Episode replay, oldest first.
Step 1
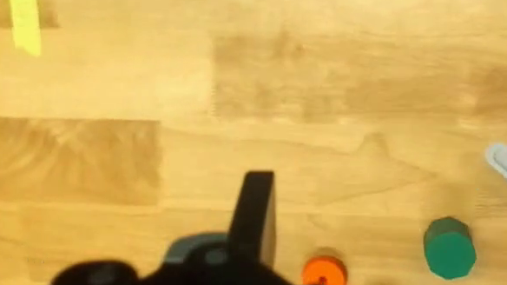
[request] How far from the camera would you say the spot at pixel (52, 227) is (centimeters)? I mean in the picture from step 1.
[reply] Looks like 59.5 cm.
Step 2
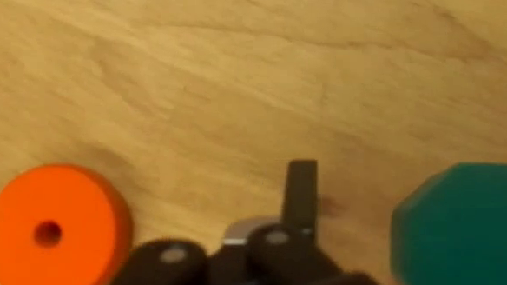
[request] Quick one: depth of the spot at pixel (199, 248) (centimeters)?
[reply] The camera is 11.9 cm from the spot at pixel (199, 248).
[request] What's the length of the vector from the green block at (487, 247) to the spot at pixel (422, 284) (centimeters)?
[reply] Somewhere around 1.5 cm.
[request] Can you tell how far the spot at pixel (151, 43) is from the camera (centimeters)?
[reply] It's 18.6 cm away.
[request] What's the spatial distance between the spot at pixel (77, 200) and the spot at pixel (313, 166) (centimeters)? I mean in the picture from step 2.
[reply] About 6.4 cm apart.
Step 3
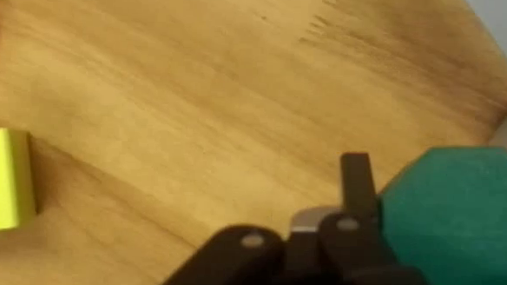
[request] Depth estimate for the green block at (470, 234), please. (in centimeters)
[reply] About 12.9 cm.
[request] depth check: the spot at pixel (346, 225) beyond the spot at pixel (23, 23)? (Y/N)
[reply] N
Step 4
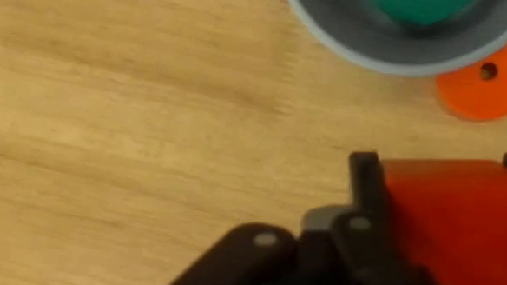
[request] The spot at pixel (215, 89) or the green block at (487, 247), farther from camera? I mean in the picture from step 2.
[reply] The spot at pixel (215, 89) is further away.
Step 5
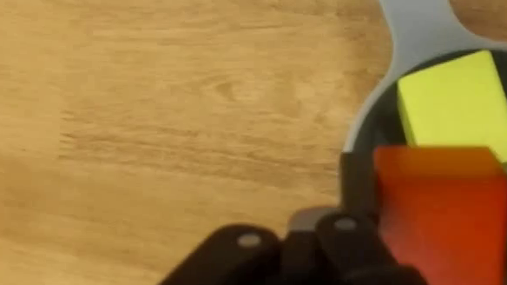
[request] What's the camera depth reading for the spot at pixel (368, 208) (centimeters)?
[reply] Around 13.4 cm.
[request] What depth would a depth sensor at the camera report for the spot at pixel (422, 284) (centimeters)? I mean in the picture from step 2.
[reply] Roughly 13.1 cm.
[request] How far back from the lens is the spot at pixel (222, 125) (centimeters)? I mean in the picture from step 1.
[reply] The spot at pixel (222, 125) sits about 53.6 cm away.
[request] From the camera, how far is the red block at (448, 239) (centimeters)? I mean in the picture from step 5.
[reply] Its depth is about 15.6 cm.
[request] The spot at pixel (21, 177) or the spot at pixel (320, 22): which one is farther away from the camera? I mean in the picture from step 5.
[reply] The spot at pixel (21, 177), I'd say.
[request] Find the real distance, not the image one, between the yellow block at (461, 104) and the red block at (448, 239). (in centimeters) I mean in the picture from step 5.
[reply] I'd say 4.6 cm.
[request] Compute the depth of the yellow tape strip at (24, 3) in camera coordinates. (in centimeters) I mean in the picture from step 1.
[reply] 55.3 cm.
